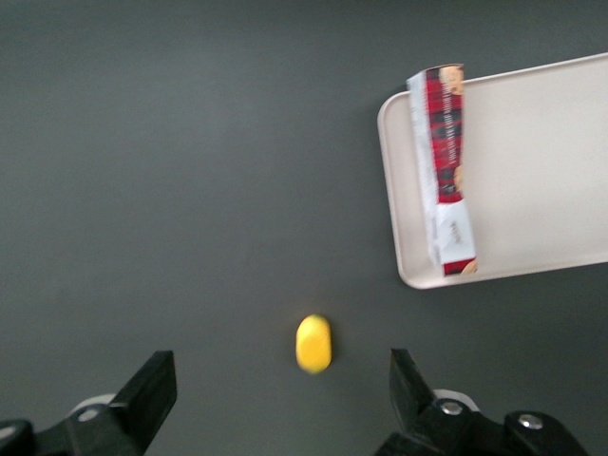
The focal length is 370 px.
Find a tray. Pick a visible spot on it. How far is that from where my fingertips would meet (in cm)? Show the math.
Where the fingertips would meet: pixel (279, 351), depth ≈ 16.3 cm
Tray: pixel (535, 151), depth ≈ 46.1 cm
Forward = object depth − fingertip depth = 46.1 − 16.3 = 29.8 cm
Right of the fingertips ≈ 30.0 cm
Down from the fingertips ≈ -15.5 cm
Total distance = √(forward² + right² + down²) = √(29.8² + 30.0² + (-15.5)²) = 45.0 cm
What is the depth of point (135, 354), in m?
0.554
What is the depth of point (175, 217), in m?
0.511
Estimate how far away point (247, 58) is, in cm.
46.6
